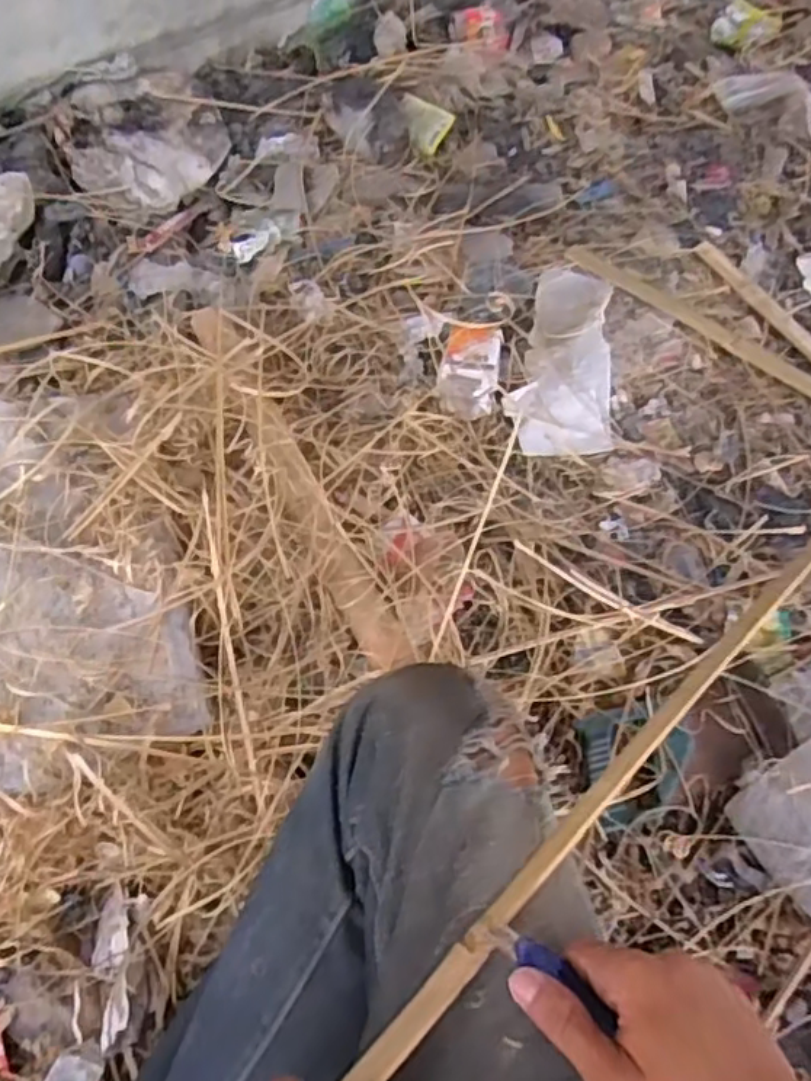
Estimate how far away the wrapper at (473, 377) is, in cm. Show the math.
Opposite edges: (472, 324), (463, 418)
True size ≈ 10.9 cm
Size in the image = √((472 − 463)² + (418 − 324)²) = 94 px
Focal length ≈ 810 px
Distance = focal length × true size ÷ size in the image = 810 × 10.9 ÷ 94 = 93.9 cm
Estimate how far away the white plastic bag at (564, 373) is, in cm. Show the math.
Opposite edges: (556, 267), (558, 457)
True size ≈ 22.3 cm
Size in the image = √((558 − 556)² + (457 − 267)²) = 190 px
Distance = focal length × true size ÷ size in the image = 810 × 22.3 ÷ 190 = 95.1 cm
